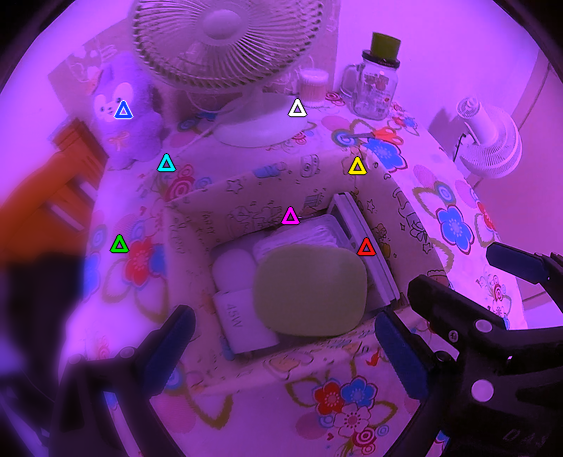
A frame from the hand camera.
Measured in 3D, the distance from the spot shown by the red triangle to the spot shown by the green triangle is 33.8cm.
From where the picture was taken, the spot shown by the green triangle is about 26.3cm away.
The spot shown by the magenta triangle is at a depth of 23.4cm.
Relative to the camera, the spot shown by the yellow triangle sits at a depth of 19.4cm.
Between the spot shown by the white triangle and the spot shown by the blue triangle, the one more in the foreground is the spot shown by the blue triangle.
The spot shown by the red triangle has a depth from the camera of 19.6cm.
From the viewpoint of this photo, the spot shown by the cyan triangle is 32.5cm away.
